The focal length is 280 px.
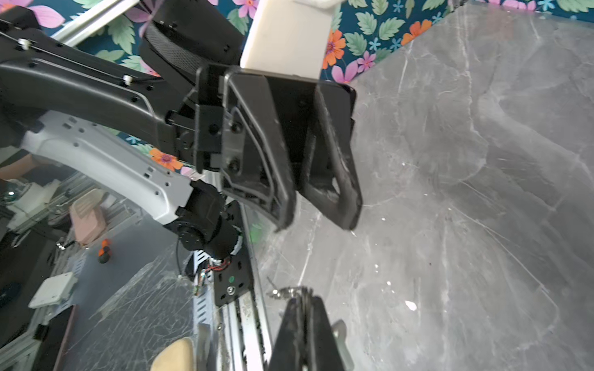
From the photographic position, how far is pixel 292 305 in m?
0.091

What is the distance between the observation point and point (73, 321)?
25.03 inches

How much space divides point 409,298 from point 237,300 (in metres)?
0.268

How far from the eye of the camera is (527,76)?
0.460m

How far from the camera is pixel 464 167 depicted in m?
0.423

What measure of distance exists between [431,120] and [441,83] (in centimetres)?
10.4

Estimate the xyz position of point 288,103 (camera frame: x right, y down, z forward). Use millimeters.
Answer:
(-4, -46, 159)

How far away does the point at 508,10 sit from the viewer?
1.903 ft

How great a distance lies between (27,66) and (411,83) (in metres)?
0.609

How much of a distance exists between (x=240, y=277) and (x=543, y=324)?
0.397 meters

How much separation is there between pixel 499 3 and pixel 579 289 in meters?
0.640

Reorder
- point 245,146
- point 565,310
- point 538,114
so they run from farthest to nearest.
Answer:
point 538,114 > point 565,310 > point 245,146

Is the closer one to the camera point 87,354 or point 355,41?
point 87,354

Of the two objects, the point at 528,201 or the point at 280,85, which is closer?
the point at 280,85

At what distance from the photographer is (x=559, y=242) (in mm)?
319

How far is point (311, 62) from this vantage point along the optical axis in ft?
0.522

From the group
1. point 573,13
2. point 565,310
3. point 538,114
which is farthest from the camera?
point 573,13

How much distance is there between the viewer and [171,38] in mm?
197

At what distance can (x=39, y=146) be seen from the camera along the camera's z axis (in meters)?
0.321

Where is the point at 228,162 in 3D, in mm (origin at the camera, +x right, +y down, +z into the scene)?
(-39, -13, 160)

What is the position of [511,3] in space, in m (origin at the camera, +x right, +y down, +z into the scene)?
(0.498, -0.398, 0.591)

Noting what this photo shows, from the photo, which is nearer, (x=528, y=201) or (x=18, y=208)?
(x=528, y=201)

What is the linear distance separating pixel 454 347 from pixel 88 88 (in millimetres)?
441
